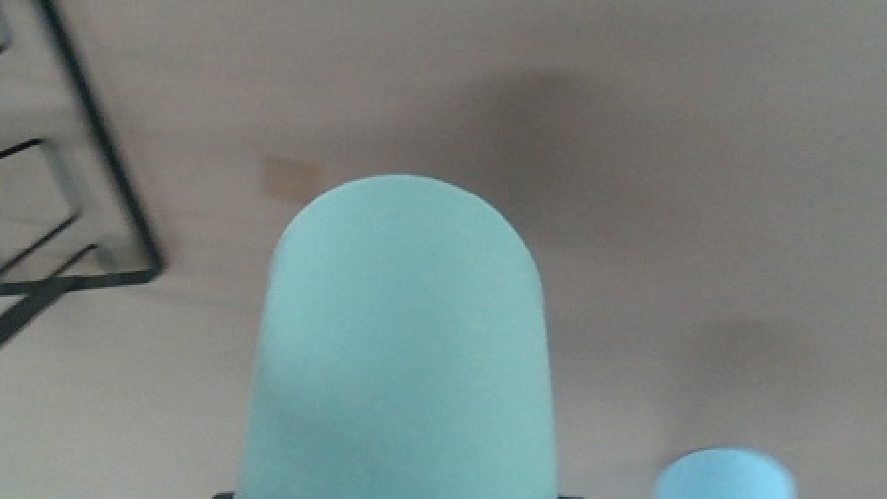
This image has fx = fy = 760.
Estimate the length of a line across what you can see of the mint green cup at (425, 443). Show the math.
Real size ≈ 5.8 cm
Opposite edges: (246, 424), (553, 458)
Size in the image = √((553 - 246)² + (458 - 424)²) = 309 px
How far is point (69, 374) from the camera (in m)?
0.472
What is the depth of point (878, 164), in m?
0.330
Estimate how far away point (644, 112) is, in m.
0.336
